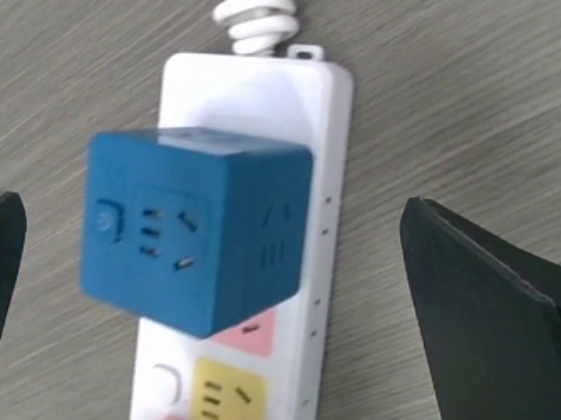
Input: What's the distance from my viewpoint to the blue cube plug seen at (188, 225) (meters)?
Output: Approximately 0.210 m.
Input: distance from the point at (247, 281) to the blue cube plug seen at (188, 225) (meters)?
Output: Approximately 0.031 m.
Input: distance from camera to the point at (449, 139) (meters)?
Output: Approximately 0.263 m.
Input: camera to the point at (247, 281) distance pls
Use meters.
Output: Approximately 0.227 m.
